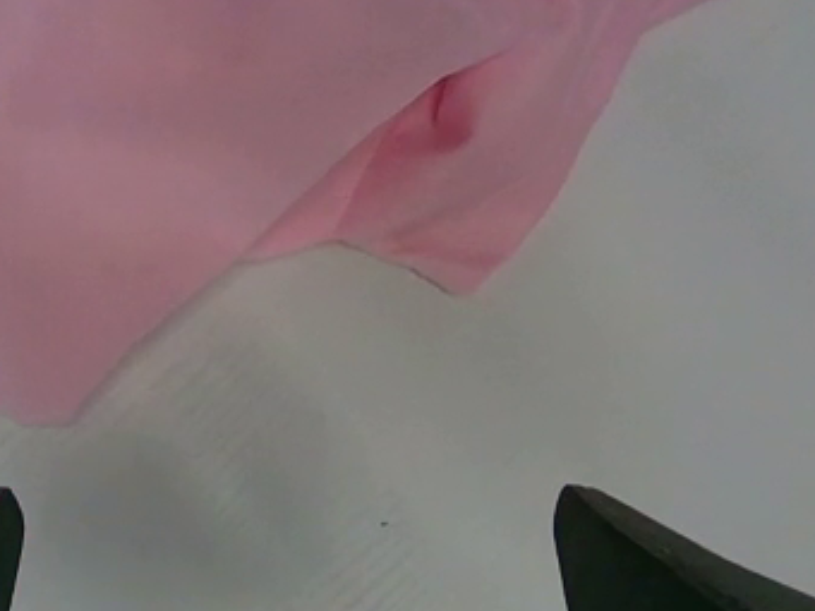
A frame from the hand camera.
(1) For alignment with the pink cloth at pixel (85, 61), is a left correction of the hand required? Return a boolean.
Solution: True
(2) Compute the distance along the gripper's forward axis from the finger tips to the pink cloth. Use a full sentence.
Solution: The forward offset of the pink cloth from the gripper's fingertips along the approach axis is 134 millimetres.
